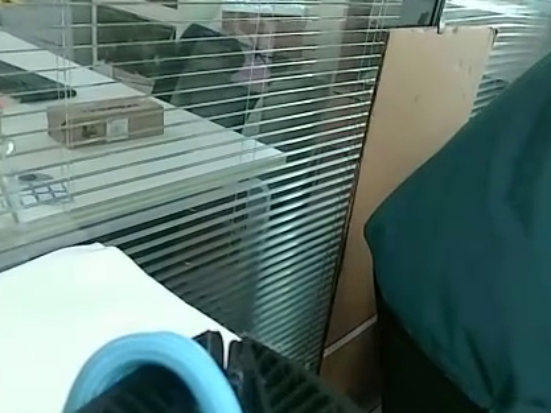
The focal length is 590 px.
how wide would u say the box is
Close to 5.5 cm.
